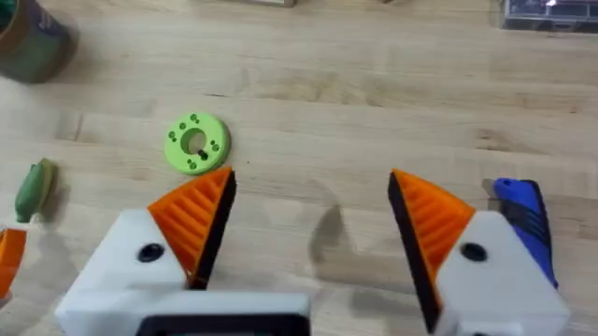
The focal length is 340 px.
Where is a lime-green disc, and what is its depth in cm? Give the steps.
Location: (198, 162)
Endpoints: (164, 143), (230, 143)
Size in the image = 230 − 164 = 66 px
Actual size ≈ 9.1 cm
Depth = focal length × actual size / size in the image = 340 × 9.1 / 66 = 46.9 cm
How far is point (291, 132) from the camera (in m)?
0.460
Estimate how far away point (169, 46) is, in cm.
52.8
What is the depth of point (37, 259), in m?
0.480
